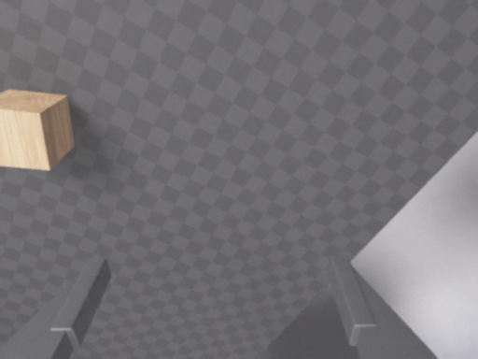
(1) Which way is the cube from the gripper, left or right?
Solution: Left
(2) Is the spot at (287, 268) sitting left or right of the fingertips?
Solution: Right
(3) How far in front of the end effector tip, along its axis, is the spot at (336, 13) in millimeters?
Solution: 91mm
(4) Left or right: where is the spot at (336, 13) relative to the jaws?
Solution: Right
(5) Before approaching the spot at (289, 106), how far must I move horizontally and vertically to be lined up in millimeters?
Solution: 41mm to the right, then 46mm up
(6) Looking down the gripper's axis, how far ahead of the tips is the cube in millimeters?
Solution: 55mm
